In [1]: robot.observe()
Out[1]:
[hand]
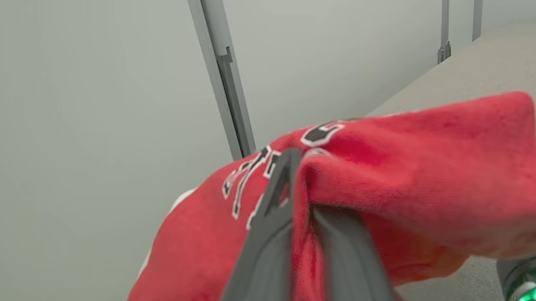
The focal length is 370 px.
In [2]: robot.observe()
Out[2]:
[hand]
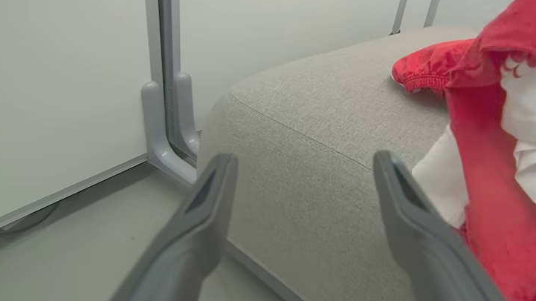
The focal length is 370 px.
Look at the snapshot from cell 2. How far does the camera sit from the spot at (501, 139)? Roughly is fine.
215 mm

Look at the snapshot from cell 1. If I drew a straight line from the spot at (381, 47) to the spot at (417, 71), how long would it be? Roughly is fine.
313 mm

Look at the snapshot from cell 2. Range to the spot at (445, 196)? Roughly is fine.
242 mm

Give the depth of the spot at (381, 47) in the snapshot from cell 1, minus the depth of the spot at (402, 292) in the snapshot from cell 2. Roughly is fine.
786 mm

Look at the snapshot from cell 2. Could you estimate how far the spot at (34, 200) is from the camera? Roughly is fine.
687 mm

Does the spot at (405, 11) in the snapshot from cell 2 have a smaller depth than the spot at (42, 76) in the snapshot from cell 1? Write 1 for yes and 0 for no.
0

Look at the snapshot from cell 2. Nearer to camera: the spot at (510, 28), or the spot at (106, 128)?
the spot at (510, 28)

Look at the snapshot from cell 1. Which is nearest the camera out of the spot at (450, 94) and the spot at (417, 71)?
the spot at (450, 94)

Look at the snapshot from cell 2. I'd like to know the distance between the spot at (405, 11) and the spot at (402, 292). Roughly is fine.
1359 mm

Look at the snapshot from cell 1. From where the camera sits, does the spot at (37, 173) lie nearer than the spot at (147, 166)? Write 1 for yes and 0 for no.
1

